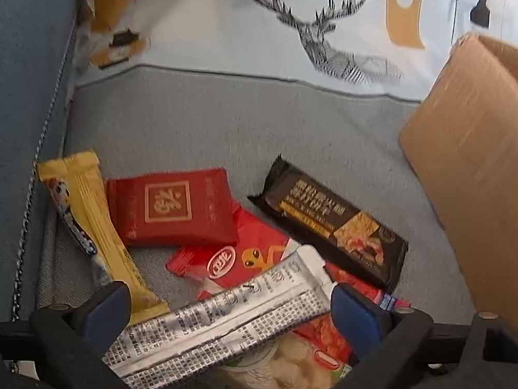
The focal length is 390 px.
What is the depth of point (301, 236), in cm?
24.6
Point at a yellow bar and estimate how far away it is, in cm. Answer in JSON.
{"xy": [99, 228], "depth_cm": 20.3}
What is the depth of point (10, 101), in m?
0.165
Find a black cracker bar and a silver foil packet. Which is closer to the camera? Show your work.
Black cracker bar: pixel (333, 222), depth ~ 24.8 cm
Silver foil packet: pixel (224, 316), depth ~ 17.1 cm
Compare the depths: 17.1 < 24.8
Closer: silver foil packet
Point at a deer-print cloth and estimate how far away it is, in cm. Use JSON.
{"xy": [323, 20], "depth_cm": 46.3}
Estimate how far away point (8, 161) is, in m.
0.161
